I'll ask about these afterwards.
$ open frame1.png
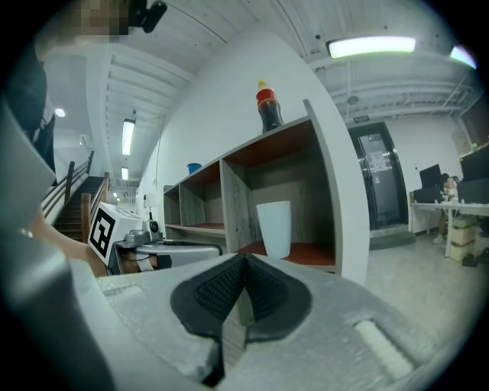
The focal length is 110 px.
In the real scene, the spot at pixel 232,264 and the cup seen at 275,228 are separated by 15.9 cm, point to point.
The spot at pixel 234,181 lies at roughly 34.8 cm from the camera.
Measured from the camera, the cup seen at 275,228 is 22.7 cm away.
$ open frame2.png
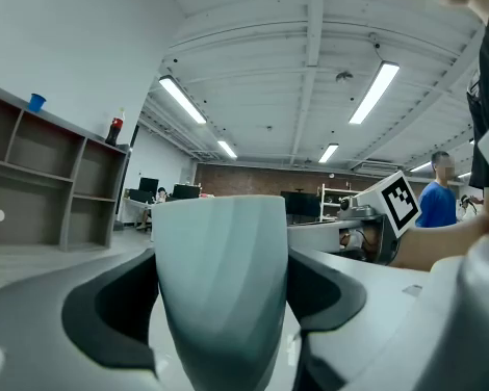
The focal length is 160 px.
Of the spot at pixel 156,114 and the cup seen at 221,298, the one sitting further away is the spot at pixel 156,114.
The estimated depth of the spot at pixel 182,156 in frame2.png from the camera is 479.5 cm.
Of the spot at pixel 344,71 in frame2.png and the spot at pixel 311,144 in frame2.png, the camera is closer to the spot at pixel 344,71 in frame2.png.
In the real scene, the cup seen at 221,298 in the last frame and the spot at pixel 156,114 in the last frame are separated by 379.0 cm, point to point.
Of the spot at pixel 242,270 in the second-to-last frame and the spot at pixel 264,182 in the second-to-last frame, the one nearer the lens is the spot at pixel 242,270 in the second-to-last frame.
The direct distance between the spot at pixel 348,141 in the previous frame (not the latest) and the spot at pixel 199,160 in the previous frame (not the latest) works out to 69.4 cm.
